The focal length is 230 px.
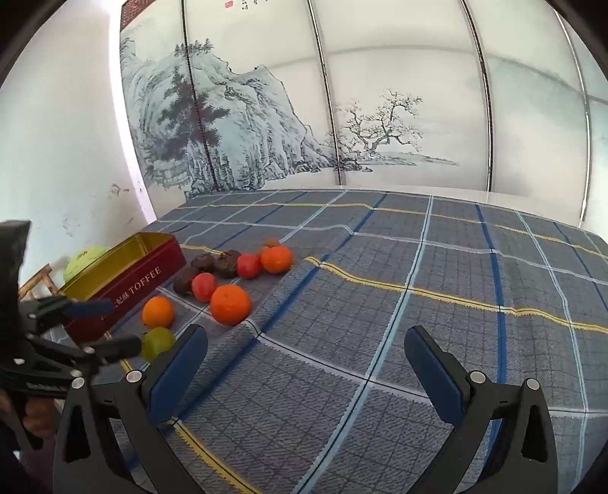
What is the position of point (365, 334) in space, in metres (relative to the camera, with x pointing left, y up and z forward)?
(-0.050, -0.064, 0.183)

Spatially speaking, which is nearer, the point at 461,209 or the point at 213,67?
the point at 461,209

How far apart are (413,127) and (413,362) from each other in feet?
2.238

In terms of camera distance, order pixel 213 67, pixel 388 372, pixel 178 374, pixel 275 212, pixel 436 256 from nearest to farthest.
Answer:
pixel 178 374 < pixel 388 372 < pixel 436 256 < pixel 275 212 < pixel 213 67

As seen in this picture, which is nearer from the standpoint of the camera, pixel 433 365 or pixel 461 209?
pixel 433 365

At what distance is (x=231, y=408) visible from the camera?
0.137m

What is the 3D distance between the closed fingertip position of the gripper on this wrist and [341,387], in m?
0.062

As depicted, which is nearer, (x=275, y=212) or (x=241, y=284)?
(x=241, y=284)

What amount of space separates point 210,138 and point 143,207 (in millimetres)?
637

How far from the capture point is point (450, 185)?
1.921 feet

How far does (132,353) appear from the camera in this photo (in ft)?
0.399

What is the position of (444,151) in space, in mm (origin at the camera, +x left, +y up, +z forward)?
(-409, 307, 545)

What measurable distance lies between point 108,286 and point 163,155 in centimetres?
88.3

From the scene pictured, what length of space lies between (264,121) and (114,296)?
69.1 centimetres

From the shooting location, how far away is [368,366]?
0.155m

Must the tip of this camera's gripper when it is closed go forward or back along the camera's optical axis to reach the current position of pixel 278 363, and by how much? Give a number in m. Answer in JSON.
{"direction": "forward", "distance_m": 0.042}

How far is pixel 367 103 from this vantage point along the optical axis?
568 millimetres

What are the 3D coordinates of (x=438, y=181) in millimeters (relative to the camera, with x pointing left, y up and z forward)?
(-401, 226, 596)

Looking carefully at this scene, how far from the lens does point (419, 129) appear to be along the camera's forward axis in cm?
54.6

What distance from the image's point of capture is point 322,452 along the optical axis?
10.4cm

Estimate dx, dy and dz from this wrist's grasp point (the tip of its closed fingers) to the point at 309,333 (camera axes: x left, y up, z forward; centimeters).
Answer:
(-0.3, -2.9, 6.6)

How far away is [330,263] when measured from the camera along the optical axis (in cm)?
27.5

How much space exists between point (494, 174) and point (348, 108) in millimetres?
494

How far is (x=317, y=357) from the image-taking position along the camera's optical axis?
17.2cm

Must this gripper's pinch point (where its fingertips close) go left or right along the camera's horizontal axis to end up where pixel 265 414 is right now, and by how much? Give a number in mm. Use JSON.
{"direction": "left", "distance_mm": 28}

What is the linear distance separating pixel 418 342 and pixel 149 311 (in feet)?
0.804

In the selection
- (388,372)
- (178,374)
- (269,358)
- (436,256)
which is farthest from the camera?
(436,256)
